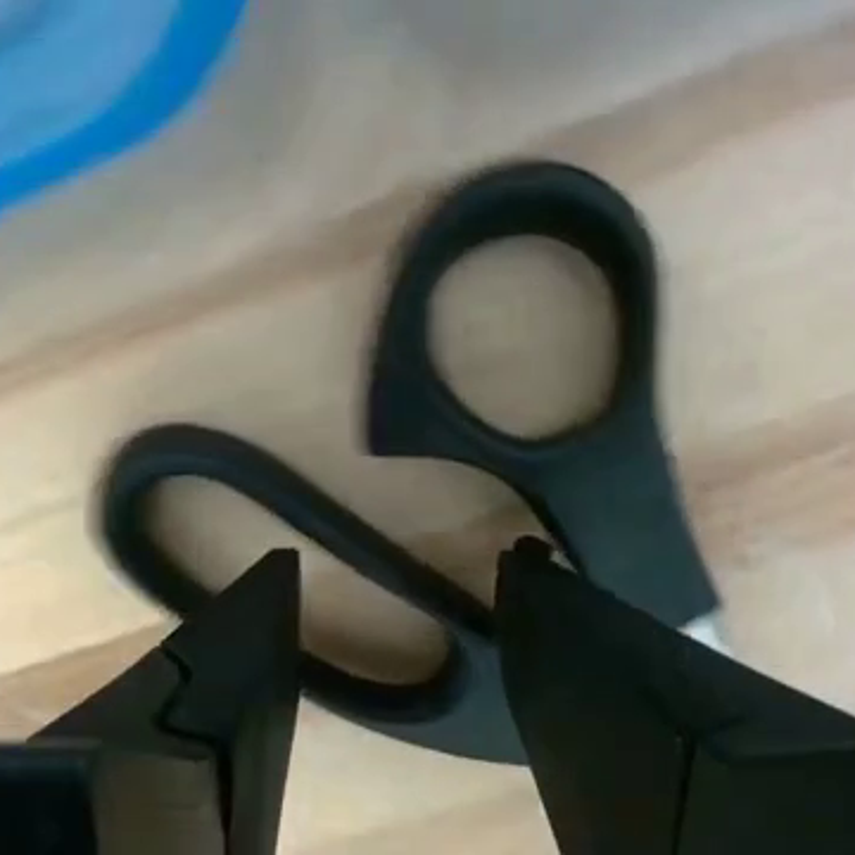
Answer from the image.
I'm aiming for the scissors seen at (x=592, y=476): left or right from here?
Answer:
Right.
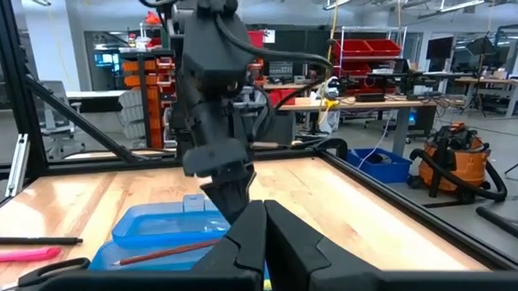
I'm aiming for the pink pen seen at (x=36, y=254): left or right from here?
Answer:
Left.
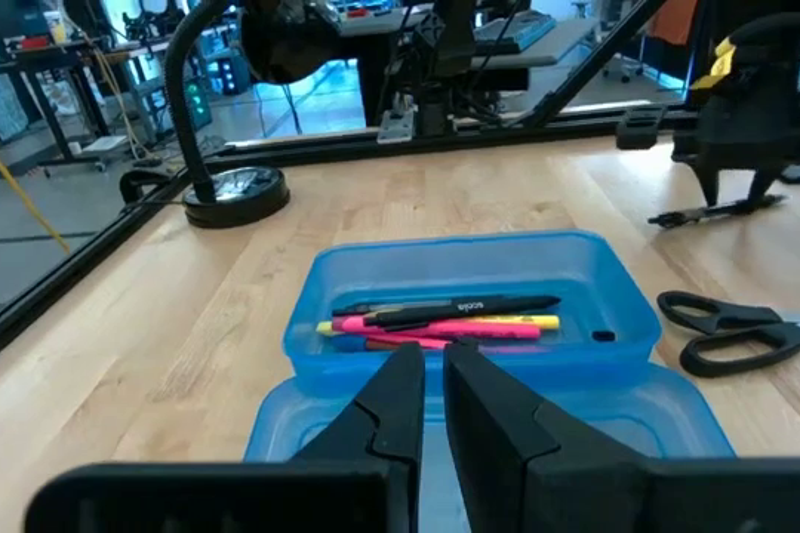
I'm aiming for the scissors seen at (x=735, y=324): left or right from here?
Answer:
Right.
